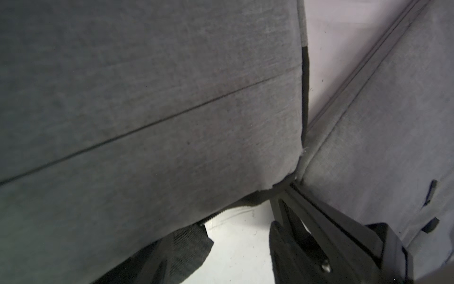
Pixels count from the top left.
Input: how far ahead of the gripper tips is the grey fabric at pixel (x=380, y=138) along its axis
Output: 77 millimeters
Input: You're looking through the wrist camera. How would you move to aim straight at the grey fabric at pixel (x=380, y=138)?
Output: right by 154 millimeters, up by 19 millimeters
